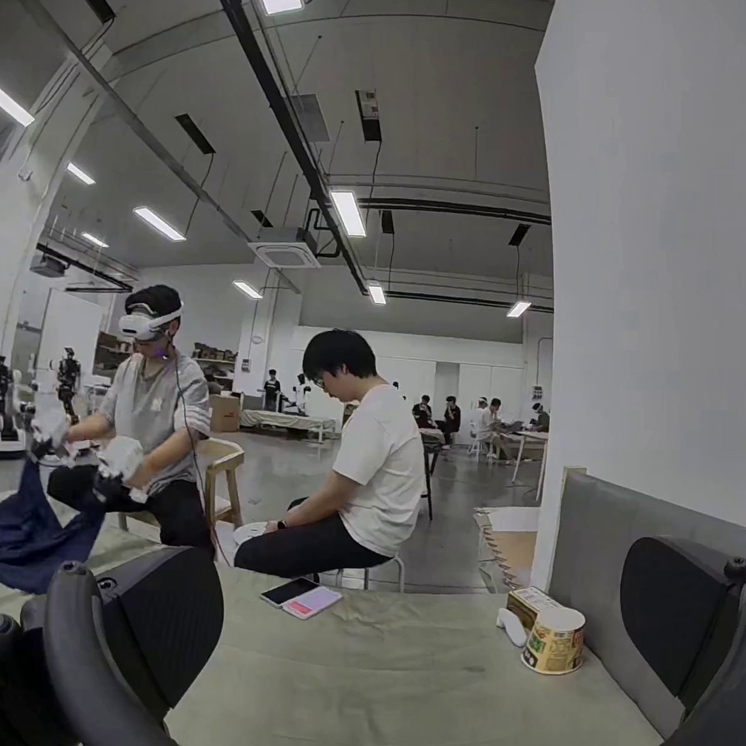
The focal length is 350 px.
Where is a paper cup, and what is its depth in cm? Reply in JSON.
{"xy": [551, 650], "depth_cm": 51.8}
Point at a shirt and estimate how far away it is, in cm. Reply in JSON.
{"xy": [380, 455], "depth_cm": 102.2}
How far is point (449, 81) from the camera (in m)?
3.84
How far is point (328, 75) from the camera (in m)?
3.75
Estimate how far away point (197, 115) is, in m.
4.17
